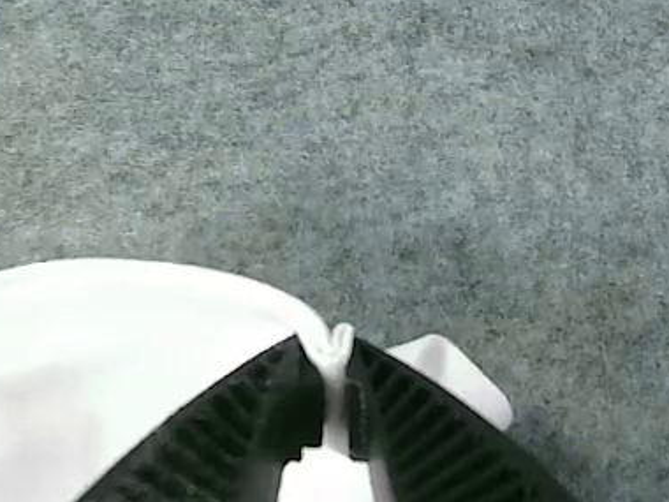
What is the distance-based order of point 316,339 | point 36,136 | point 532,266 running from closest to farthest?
point 316,339
point 532,266
point 36,136

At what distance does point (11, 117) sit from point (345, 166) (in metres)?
0.092

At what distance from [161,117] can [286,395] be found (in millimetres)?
111

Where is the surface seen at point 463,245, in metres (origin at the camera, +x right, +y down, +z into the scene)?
(0.029, -0.001, 0.179)

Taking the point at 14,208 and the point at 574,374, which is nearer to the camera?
the point at 574,374

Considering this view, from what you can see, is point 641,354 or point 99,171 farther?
point 99,171

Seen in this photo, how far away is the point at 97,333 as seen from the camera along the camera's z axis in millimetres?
170

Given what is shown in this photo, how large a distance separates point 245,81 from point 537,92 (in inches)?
2.90

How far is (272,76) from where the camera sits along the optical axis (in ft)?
0.673

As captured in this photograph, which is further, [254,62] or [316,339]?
[254,62]

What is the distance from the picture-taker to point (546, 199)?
178mm

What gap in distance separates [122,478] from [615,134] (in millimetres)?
132

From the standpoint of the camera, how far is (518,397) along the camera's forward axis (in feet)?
0.545

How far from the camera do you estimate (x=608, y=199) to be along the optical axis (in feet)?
0.575

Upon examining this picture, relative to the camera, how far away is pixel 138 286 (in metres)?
0.167

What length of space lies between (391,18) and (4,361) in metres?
0.121

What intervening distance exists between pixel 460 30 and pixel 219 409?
0.402ft

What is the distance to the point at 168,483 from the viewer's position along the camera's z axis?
0.099 metres

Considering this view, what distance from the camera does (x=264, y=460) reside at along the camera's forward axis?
10.8cm

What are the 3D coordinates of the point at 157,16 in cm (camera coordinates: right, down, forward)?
(-4.7, -6.3, 21.9)

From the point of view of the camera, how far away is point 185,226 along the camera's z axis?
19.6 cm

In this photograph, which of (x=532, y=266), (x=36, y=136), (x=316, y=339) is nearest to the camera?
(x=316, y=339)

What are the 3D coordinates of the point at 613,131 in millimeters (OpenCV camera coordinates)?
(64, -28, 180)
